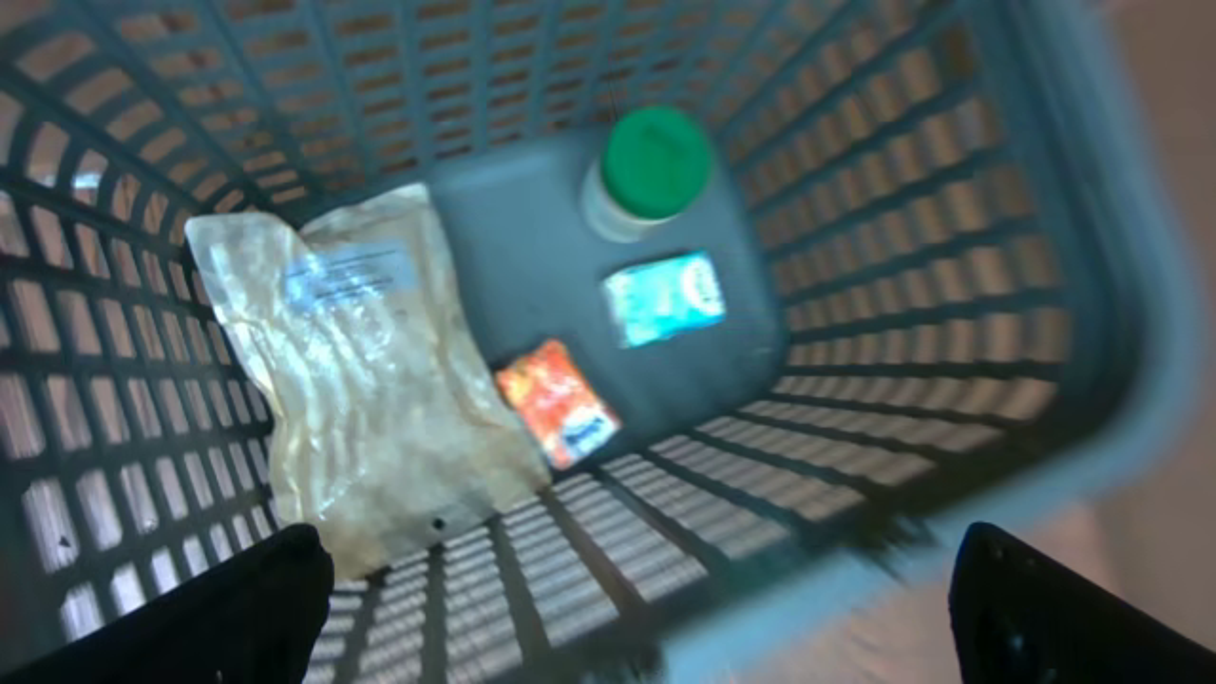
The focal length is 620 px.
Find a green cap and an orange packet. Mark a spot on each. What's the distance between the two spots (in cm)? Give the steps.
Green cap: at (656, 162), depth ≈ 37.9 cm
Orange packet: at (572, 424), depth ≈ 40.7 cm
Gap in the image plane ≈ 17.3 cm
Depth gap = 40.7 − 37.9 = 2.8 cm
Straight-line distance = √(gap in the image plane² + depth gap²) = √(17.3² + 2.8²) = 17.5 cm
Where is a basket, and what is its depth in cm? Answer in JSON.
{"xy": [939, 380], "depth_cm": 32.8}
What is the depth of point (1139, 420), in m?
0.230
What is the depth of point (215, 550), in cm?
27.0
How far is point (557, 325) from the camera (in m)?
0.439
